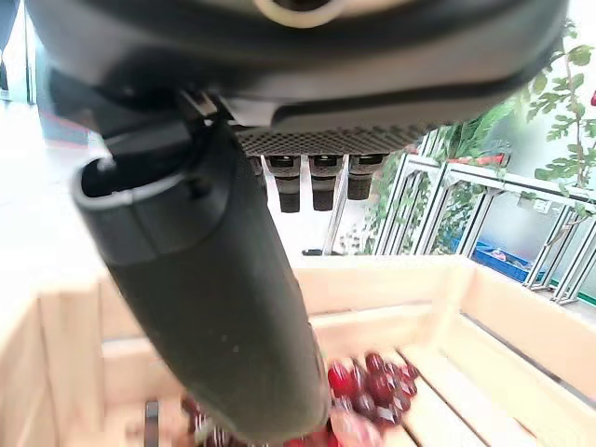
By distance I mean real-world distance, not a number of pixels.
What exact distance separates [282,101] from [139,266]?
4.3cm

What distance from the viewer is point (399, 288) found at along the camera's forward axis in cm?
33.1

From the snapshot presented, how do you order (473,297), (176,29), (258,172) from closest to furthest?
(176,29), (258,172), (473,297)

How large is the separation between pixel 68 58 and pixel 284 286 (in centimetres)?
6.3

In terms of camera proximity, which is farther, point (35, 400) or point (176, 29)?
point (35, 400)

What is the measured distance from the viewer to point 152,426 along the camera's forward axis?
22.1cm

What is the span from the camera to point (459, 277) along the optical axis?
1.034 feet

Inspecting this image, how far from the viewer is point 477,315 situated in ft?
0.977

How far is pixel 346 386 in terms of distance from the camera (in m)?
0.284

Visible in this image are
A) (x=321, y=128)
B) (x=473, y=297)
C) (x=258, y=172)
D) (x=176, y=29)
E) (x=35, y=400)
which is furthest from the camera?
(x=473, y=297)

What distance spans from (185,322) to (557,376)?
338mm

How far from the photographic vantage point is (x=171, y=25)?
4.0 centimetres

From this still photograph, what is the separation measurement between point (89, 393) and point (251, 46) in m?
0.268

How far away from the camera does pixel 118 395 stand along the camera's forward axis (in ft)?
0.714

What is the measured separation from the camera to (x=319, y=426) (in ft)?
0.343

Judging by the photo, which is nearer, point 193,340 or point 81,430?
point 193,340

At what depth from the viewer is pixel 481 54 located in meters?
0.045

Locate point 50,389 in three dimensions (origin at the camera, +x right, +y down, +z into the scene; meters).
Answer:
(-0.172, 0.111, 0.189)

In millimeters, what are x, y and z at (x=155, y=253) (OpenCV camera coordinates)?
(-28, 5, 54)

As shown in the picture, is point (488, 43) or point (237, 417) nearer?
point (488, 43)

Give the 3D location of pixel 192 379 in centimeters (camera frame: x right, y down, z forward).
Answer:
(-2.7, 3.9, 7.2)

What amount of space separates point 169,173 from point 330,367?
324 mm

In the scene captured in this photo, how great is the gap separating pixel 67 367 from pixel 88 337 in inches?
0.98
